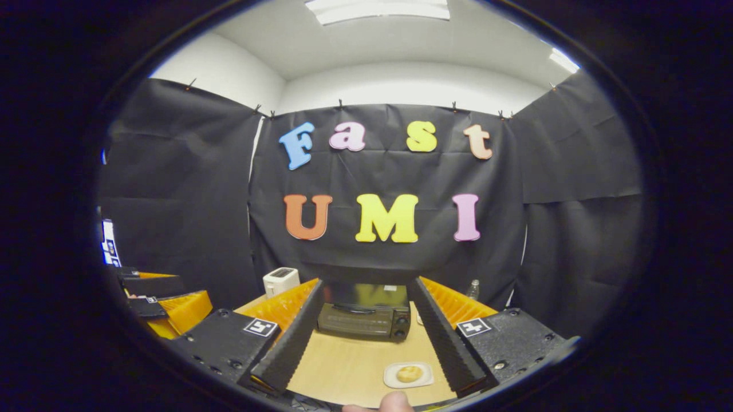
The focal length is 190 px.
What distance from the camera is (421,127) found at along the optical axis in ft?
3.60

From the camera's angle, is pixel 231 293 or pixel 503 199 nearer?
pixel 231 293

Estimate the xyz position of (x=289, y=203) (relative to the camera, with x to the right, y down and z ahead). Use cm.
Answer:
(-47.1, -4.5, 103.7)

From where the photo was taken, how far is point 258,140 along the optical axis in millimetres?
1017

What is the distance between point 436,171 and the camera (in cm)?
106.3

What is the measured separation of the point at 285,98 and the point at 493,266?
2484 millimetres

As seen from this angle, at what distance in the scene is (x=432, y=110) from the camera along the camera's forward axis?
109.9 centimetres

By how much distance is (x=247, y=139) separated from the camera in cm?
89.8

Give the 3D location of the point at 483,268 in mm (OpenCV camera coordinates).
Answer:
(697, 398, 894)

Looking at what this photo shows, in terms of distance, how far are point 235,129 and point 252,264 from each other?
3.312 ft

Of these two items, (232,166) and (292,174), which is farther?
(292,174)

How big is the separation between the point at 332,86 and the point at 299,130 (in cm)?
88.3

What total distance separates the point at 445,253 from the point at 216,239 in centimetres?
132.9

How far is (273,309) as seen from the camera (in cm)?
8.9

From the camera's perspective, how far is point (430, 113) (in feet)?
3.61

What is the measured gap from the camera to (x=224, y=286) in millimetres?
744

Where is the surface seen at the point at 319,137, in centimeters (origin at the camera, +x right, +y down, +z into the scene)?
(-32.1, -55.3, 111.8)

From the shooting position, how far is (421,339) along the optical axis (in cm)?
51.3

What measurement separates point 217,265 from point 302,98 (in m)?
1.81

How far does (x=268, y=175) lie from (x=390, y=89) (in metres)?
1.33
